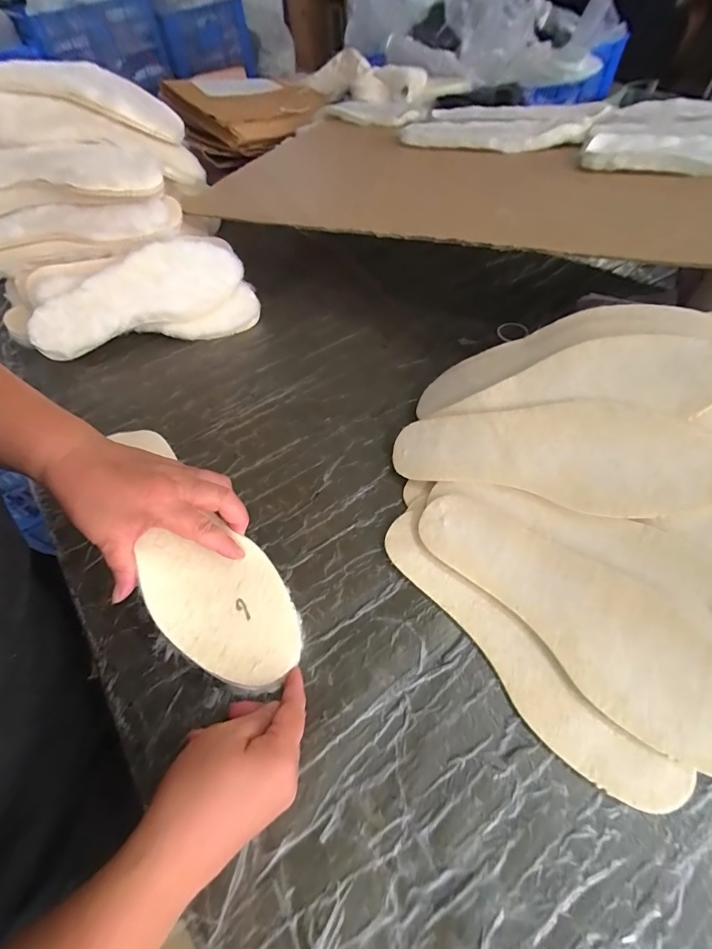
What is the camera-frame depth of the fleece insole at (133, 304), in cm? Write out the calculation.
Edge pixels: (27, 332), (240, 260)
Real size across the view ≈ 29.9 cm
Apparent size = √((240 - 27)² + (332 - 260)²) = 225 px
Focal length ≈ 420 px
Distance from the camera = focal length · real size / apparent size = 420 · 29.9 / 225 = 55.8 cm
